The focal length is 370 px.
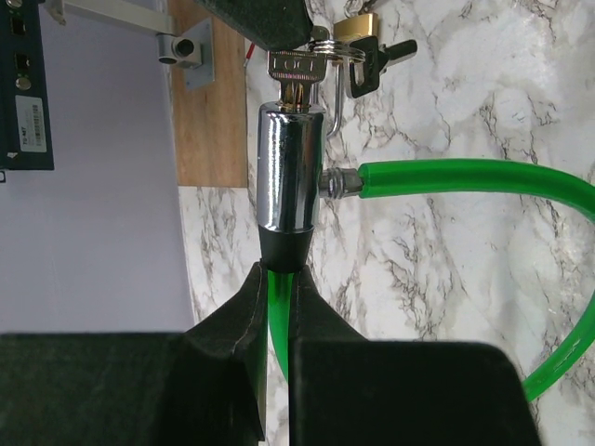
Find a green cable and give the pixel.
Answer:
(465, 176)

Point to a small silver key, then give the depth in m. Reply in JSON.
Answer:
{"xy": [296, 71], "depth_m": 0.109}

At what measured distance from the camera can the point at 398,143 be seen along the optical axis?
381 millimetres

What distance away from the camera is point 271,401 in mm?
597

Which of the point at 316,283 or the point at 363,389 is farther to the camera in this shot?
the point at 316,283

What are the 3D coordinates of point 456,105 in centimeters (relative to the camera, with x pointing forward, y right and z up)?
(33.4, 14.5, 11.3)

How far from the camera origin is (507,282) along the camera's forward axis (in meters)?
0.32

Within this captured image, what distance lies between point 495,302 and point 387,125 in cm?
20.5

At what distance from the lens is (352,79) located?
0.382ft

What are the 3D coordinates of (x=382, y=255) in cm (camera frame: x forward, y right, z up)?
(41.0, 9.3, -3.2)

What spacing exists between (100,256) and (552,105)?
0.69 m

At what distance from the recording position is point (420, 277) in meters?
0.38

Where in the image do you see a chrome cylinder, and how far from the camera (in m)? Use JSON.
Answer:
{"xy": [289, 168], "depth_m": 0.113}

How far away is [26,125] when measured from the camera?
334 millimetres

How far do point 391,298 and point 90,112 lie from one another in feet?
1.97

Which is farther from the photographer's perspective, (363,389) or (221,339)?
(221,339)

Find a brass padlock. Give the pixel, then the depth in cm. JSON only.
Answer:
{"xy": [357, 22], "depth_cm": 37.9}

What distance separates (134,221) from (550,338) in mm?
670

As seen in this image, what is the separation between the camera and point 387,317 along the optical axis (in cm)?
41.5

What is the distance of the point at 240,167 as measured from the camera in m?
0.56
